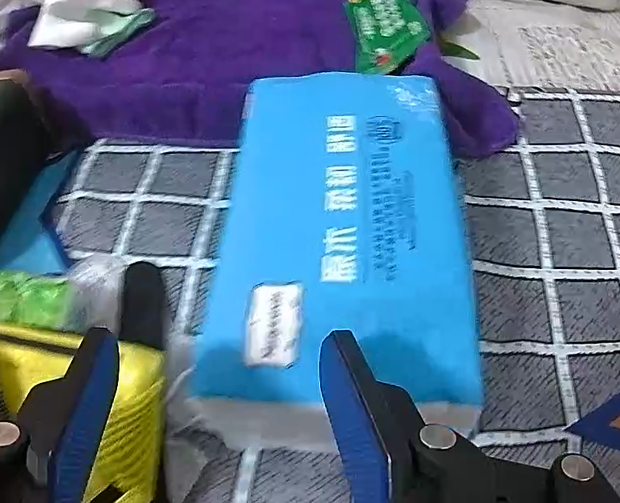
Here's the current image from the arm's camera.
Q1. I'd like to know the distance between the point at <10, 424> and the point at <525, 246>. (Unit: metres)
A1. roughly 0.218 m

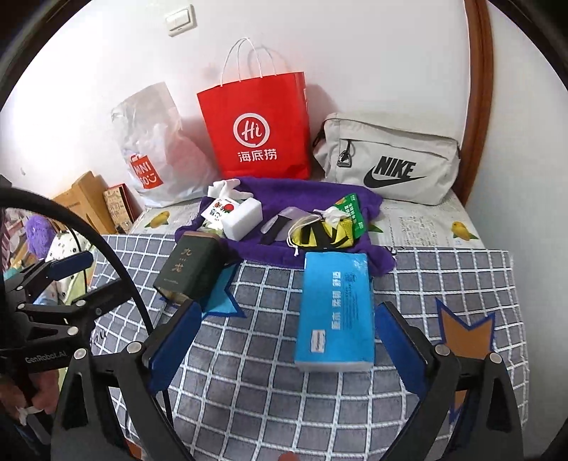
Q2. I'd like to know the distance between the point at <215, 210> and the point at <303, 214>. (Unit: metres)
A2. roughly 0.176 m

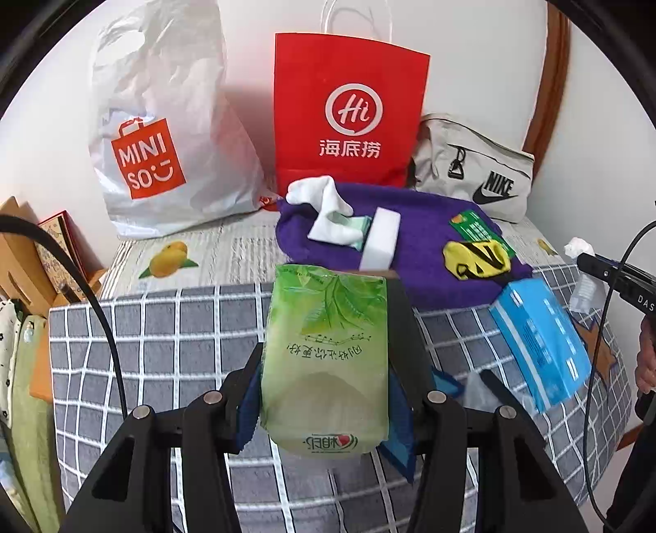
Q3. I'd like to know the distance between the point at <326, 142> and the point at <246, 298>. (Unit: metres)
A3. roughly 0.258 m

